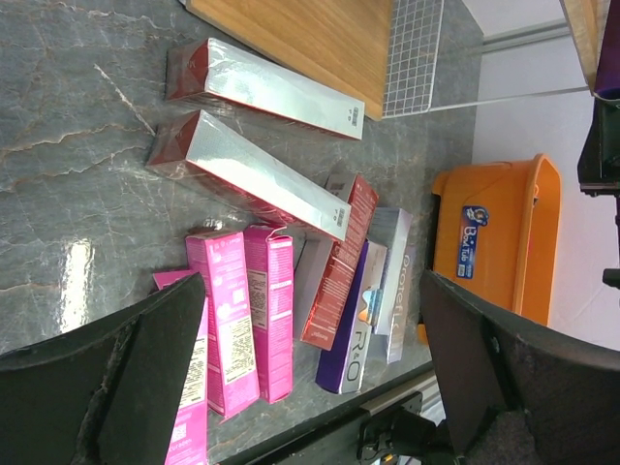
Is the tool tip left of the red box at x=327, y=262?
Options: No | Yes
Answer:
Yes
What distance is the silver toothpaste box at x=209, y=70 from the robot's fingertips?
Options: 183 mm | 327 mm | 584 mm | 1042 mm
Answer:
183 mm
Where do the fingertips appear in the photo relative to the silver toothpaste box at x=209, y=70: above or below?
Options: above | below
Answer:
below
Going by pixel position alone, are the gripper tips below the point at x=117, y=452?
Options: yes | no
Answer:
no
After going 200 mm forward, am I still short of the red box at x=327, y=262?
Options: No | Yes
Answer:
No
